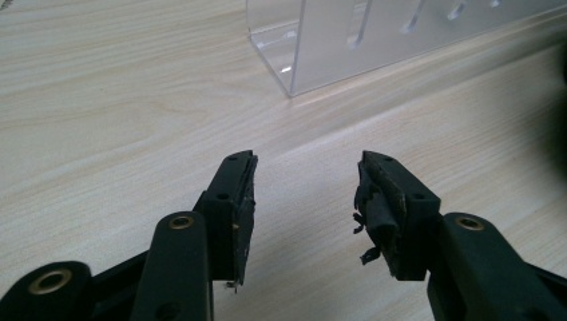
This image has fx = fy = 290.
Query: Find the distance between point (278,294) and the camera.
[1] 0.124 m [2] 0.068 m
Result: 1
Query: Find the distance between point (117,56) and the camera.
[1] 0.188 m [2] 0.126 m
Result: 1
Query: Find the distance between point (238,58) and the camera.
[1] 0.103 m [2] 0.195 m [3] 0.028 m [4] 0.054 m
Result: 2
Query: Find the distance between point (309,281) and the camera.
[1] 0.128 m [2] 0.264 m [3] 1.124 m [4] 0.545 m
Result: 1
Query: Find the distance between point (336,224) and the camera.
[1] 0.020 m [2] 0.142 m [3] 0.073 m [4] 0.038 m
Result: 2
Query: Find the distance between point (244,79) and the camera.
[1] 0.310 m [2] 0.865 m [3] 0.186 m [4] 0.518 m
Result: 3
